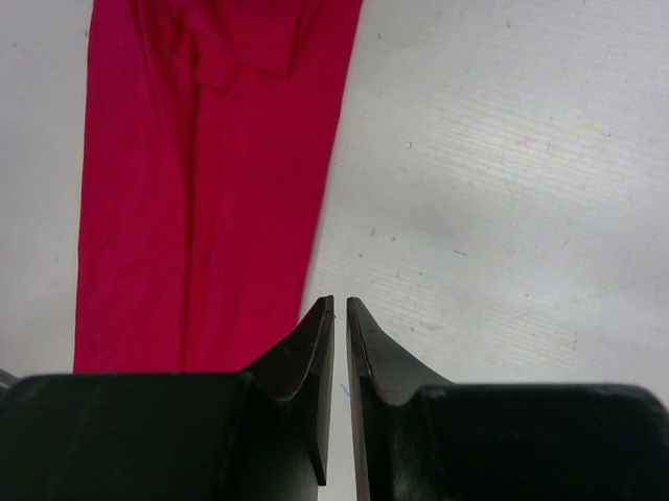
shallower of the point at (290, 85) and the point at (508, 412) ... point at (508, 412)
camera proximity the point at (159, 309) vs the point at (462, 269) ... point at (462, 269)
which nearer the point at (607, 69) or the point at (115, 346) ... point at (607, 69)
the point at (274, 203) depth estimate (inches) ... 12.2
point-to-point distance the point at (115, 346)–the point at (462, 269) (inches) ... 12.5
